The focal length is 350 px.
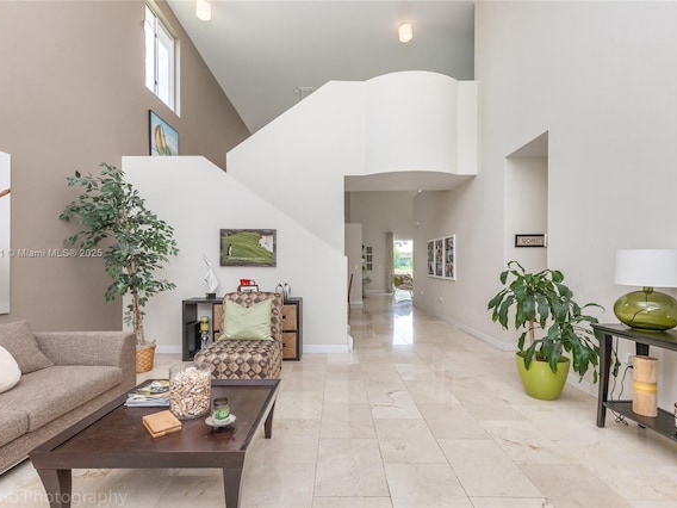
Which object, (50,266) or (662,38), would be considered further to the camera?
(50,266)

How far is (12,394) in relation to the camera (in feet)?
7.58

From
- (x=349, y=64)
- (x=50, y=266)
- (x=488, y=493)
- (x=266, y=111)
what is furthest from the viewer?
(x=266, y=111)

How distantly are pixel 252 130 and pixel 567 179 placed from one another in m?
10.6

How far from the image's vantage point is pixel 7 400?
2222 millimetres

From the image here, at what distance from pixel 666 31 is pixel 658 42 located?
0.26 ft

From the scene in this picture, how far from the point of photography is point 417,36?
7293 mm

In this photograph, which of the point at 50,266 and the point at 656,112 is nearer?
the point at 656,112

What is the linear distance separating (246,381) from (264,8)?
6.59 metres

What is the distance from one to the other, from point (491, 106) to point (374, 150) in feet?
6.39

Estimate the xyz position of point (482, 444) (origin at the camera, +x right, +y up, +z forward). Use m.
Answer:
(1.04, -1.38, 2.59)

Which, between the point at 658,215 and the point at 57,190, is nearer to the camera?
the point at 658,215

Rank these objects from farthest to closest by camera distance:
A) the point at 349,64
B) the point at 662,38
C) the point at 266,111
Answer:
the point at 266,111
the point at 349,64
the point at 662,38

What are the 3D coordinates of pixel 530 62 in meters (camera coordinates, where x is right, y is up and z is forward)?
(2.49, 2.47, 4.64)

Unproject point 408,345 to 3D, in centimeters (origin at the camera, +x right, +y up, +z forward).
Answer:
(110, -144, 564)

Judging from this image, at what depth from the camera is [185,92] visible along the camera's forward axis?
278 inches

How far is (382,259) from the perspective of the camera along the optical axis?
1554 cm

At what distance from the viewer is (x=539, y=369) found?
11.2ft

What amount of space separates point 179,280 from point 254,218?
1419 mm

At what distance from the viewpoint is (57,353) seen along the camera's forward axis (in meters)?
3.02

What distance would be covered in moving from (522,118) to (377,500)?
4.83 m

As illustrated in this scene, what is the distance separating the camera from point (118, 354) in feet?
9.99

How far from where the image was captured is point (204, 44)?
7.42 m
